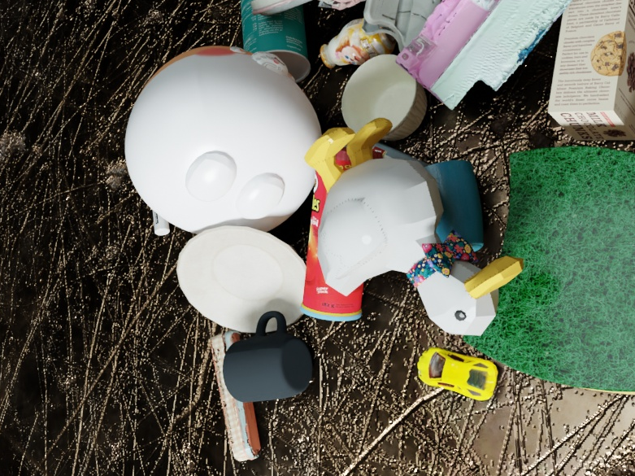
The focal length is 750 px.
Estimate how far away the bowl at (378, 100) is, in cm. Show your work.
Edge pixels: (388, 54), (388, 141)
True size across the view ~ 11.7 cm
Apparent size = 141 - 54 = 87 px
Distance = focal length * true size / apparent size = 750 * 11.7 / 87 = 100.9 cm
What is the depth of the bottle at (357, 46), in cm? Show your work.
Edge pixels: (321, 59), (389, 35)
True size across the view ~ 10.3 cm
Apparent size = sqrt((389 - 321)**2 + (59 - 35)**2) = 72 px
Distance = focal length * true size / apparent size = 750 * 10.3 / 72 = 107.3 cm
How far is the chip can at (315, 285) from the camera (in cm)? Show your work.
Edge pixels: (344, 148), (330, 321)
True size across the view ~ 22.3 cm
Apparent size = sqrt((344 - 330)**2 + (321 - 148)**2) = 174 px
Distance = focal length * true size / apparent size = 750 * 22.3 / 174 = 96.1 cm
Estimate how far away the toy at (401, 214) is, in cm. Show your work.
Edge pixels: (308, 150), (483, 334)
True size across the view ~ 28.2 cm
Apparent size = sqrt((483 - 308)**2 + (334 - 150)**2) = 254 px
Distance = focal length * true size / apparent size = 750 * 28.2 / 254 = 83.3 cm
